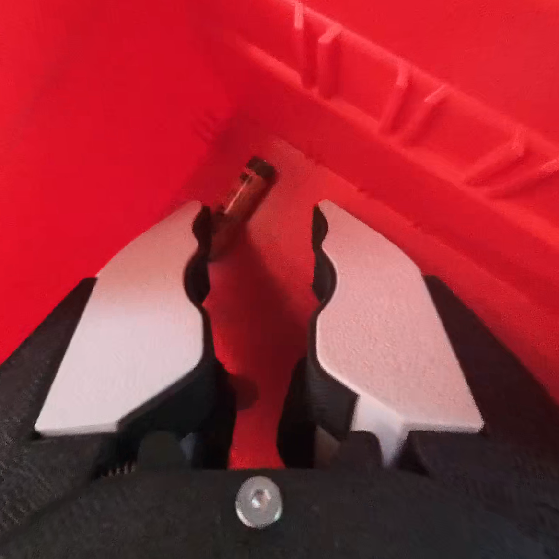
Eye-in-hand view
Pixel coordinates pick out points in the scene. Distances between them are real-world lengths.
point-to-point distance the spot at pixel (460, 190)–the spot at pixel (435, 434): 0.06 m
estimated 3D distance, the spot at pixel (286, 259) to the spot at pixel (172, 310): 0.07 m
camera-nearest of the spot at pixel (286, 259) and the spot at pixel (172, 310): the spot at pixel (172, 310)
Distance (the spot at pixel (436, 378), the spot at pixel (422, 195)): 0.06 m
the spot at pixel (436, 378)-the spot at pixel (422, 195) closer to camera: the spot at pixel (436, 378)
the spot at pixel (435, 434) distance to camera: 0.07 m
